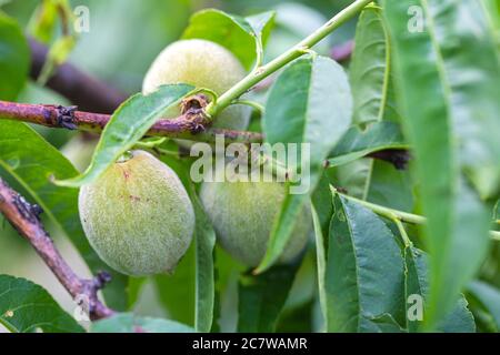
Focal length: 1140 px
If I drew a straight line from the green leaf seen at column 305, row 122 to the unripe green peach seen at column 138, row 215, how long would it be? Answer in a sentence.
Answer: Measured point to point, the green leaf seen at column 305, row 122 and the unripe green peach seen at column 138, row 215 are 93 mm apart.
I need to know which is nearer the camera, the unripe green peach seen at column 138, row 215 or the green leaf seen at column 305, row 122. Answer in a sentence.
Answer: Depth-wise, of the unripe green peach seen at column 138, row 215 and the green leaf seen at column 305, row 122, the nearer is the green leaf.
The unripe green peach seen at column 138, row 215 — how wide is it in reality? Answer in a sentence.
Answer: The unripe green peach seen at column 138, row 215 is approximately 40 mm in width.
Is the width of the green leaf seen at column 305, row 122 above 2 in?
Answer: No
